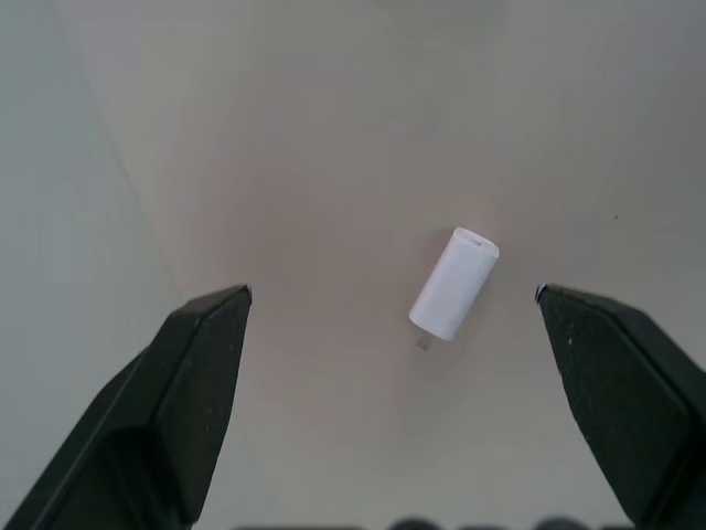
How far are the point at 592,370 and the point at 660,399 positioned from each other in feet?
0.057

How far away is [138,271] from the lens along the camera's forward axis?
12.07 inches

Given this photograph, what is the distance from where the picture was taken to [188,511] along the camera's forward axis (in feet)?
0.218

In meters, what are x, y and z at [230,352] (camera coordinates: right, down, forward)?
(-0.024, 0.017, 0.085)

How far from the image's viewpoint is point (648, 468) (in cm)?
6.5

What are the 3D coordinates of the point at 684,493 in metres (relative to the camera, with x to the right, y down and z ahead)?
(0.046, 0.031, 0.060)

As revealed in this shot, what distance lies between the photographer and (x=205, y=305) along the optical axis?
8.0 cm

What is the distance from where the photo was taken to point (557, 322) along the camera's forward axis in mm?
92

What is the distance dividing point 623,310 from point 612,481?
2.9 cm

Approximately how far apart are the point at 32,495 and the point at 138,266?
10.91 inches

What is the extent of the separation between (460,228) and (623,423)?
5.57 inches

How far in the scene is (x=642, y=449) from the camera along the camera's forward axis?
0.066 metres

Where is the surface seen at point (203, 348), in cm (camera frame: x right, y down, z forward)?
(-2.4, 1.3, 7.1)

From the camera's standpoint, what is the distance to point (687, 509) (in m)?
0.060

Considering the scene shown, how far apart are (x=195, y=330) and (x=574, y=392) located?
7.3cm

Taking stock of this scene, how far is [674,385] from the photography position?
6.1 cm

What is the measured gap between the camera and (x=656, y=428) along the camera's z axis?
0.206ft
